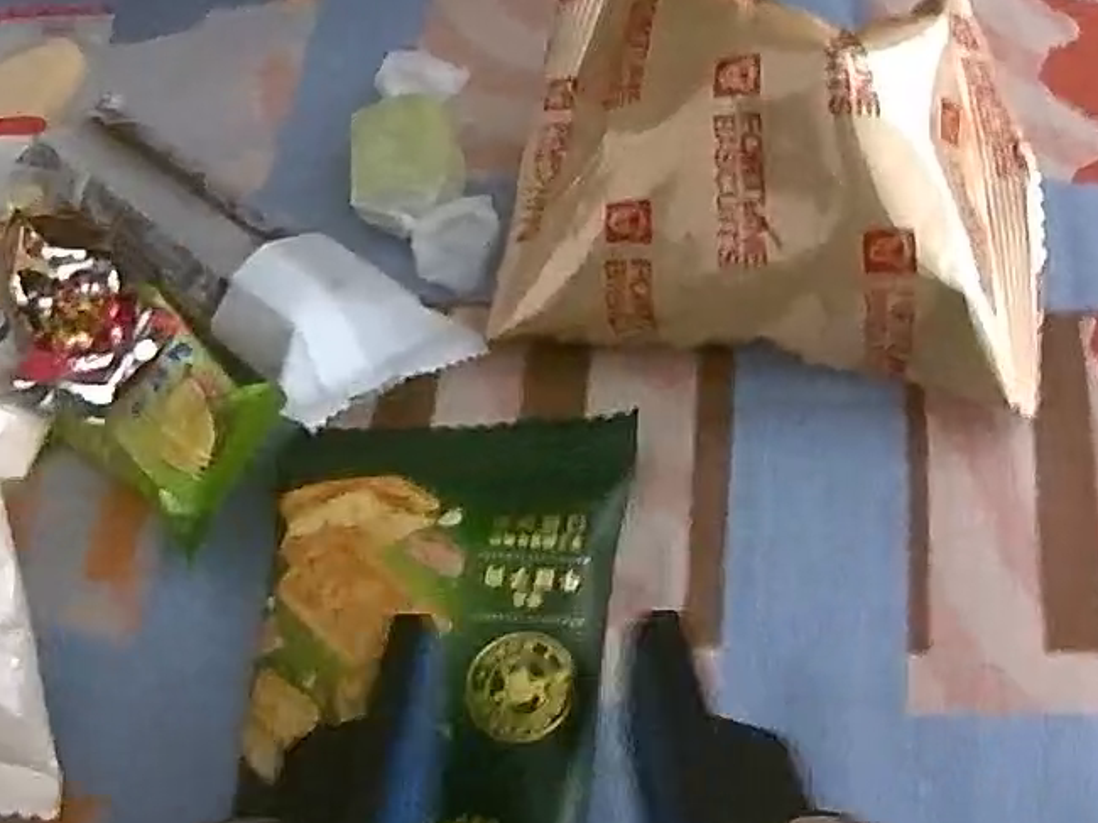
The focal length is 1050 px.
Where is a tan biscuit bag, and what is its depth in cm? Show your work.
Location: (755, 198)
Edge pixels: (764, 345), (809, 12)
Size in pixels = sqrt((809 - 764)**2 + (345 - 12)**2) = 336 px
Real size ~ 4.5 cm
Depth = focal length * real size / size in pixels = 1050 * 4.5 / 336 = 14.1 cm
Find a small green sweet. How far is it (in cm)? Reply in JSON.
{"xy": [409, 156], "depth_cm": 17.2}
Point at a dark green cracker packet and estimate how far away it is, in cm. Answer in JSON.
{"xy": [502, 654], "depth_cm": 12.2}
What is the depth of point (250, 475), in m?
0.16
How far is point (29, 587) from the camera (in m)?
0.16
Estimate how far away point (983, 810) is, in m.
0.12
